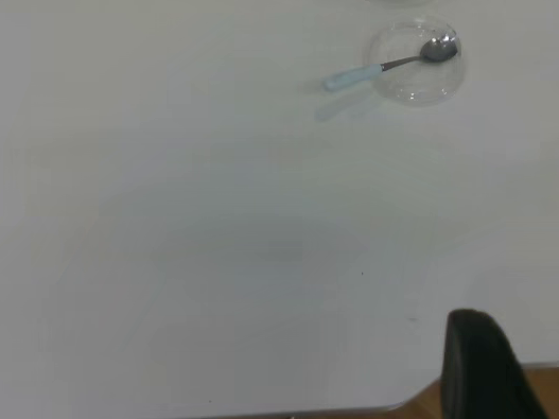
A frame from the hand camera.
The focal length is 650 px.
<question>What's nearer the camera in this picture, the surface at (553, 286) or the surface at (164, 50)?</question>
<answer>The surface at (553, 286) is closest.</answer>
<question>Judging by depth only, is the surface at (558, 263) nearer to the viewer than the surface at (71, 56)?</question>
<answer>Yes</answer>
<question>Tell me the distance from the camera to the surface at (38, 58). I need it in inches.</question>
<answer>Around 22.3 inches.</answer>
